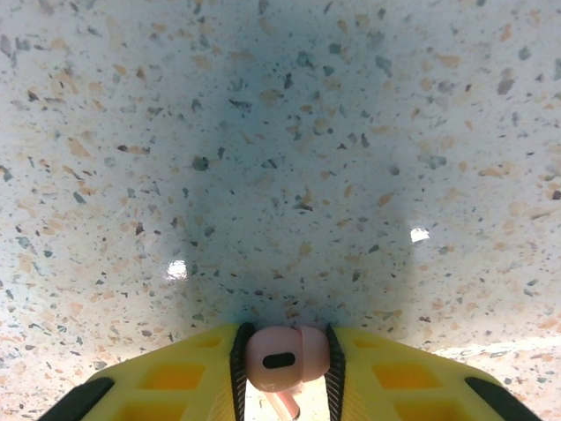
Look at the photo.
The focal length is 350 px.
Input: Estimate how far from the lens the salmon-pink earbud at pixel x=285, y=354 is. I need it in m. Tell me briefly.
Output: Its depth is about 0.083 m.
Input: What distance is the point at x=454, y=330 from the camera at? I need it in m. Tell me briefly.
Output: Close to 0.088 m.
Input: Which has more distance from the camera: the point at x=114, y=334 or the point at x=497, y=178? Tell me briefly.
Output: the point at x=114, y=334
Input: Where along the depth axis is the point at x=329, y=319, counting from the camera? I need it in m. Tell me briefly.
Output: The depth is 0.089 m.
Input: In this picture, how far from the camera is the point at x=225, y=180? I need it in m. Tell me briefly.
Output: 0.076 m or so.
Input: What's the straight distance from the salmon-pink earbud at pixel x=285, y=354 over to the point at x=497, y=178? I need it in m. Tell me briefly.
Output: roughly 0.062 m
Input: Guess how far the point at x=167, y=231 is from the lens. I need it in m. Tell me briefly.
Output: The point at x=167, y=231 sits about 0.082 m away.
